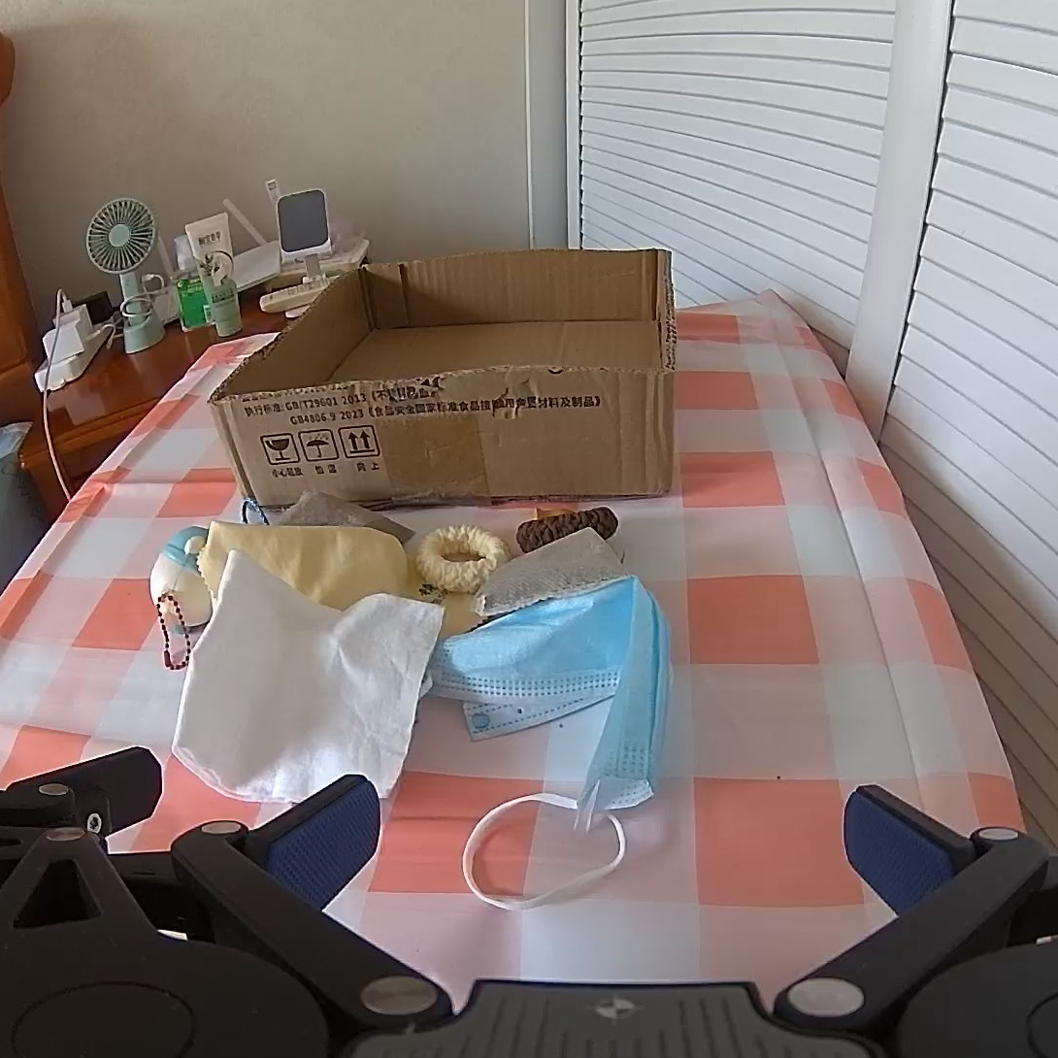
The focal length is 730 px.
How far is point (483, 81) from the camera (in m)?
0.872
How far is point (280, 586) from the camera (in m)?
0.293
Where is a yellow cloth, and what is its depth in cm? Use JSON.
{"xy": [334, 564], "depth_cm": 31.7}
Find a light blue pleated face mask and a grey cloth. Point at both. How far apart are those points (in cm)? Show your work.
Light blue pleated face mask: at (544, 660), depth ≈ 27.7 cm
Grey cloth: at (577, 564), depth ≈ 28.5 cm
Gap across the image ≈ 3.9 cm
Depth gap = 28.5 − 27.7 = 0.8 cm
Straight-line distance = √(gap across the image² + depth gap²) = √(3.9² + 0.8²) = 4.0 cm
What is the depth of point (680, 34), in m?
0.606
